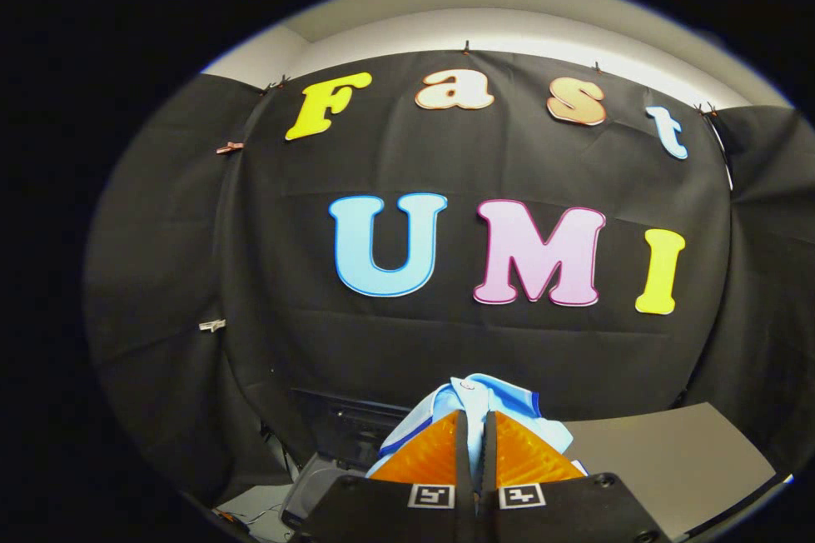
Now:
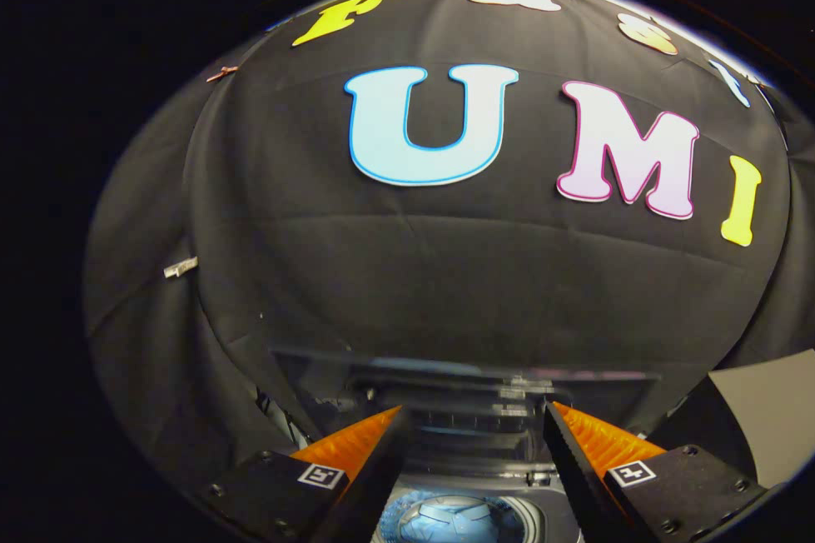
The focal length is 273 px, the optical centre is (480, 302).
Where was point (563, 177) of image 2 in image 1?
[477, 288]
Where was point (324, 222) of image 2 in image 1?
[321, 314]
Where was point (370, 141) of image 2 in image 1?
[349, 261]
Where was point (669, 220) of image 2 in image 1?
[574, 308]
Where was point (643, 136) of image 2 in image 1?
[545, 241]
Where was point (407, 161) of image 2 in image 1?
[373, 279]
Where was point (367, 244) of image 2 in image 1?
[349, 332]
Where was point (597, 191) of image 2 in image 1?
[505, 295]
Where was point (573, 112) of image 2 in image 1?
[486, 231]
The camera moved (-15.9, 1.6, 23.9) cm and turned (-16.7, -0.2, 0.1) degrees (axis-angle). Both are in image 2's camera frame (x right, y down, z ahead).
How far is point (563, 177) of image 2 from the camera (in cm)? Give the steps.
Match in image 1: (477, 288)
Lens distortion: too large to triangulate
Depth by eye ≈ 45.0 cm
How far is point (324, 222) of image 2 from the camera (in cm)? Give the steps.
Match in image 1: (321, 314)
Lens distortion: too large to triangulate
Depth by eye ≈ 45.9 cm
